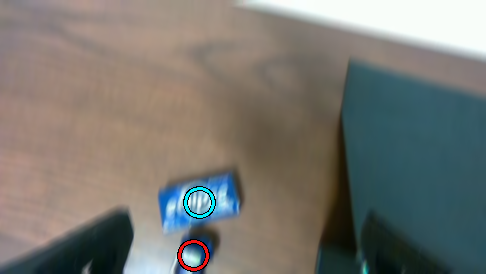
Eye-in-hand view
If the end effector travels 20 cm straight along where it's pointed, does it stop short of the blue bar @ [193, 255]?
no

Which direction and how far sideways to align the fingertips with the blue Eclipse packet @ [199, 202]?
4.5 cm to the left

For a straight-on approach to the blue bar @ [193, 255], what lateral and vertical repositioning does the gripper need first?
4.8 cm to the left; 12.7 cm down

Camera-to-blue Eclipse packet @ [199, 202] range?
24.5 cm

